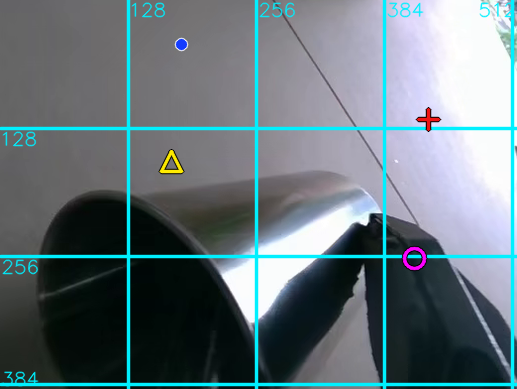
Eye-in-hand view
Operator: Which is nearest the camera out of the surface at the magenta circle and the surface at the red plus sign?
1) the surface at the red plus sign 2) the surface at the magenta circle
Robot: 2
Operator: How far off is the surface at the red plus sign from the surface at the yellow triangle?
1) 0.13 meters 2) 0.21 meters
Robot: 2
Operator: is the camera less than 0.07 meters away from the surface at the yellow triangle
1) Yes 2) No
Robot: 2
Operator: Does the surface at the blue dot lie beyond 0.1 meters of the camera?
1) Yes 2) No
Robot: 1
